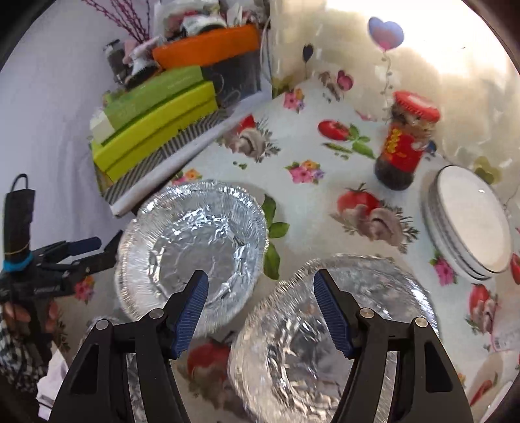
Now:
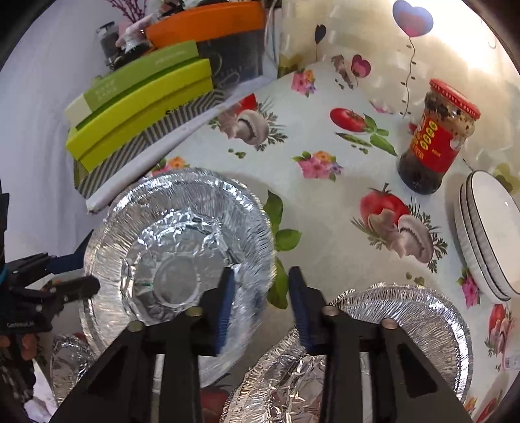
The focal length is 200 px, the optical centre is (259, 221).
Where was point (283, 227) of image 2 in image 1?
[276, 220]
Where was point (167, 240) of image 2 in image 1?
[186, 234]
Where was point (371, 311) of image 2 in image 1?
[337, 275]
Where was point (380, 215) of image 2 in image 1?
[354, 209]
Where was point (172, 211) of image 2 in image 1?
[189, 212]
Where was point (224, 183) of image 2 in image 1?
[231, 189]
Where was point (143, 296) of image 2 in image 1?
[168, 278]
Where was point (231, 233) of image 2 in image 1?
[236, 224]
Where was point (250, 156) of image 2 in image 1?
[251, 167]
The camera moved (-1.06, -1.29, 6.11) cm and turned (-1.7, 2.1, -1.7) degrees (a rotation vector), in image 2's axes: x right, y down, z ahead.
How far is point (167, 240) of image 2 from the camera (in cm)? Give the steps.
In image 1: (186, 234)
Lens distortion: too large to triangulate
Depth ≈ 18.3 cm
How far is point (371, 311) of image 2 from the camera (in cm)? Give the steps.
In image 1: (337, 275)
Lens distortion: too large to triangulate
Depth ≈ 10.3 cm
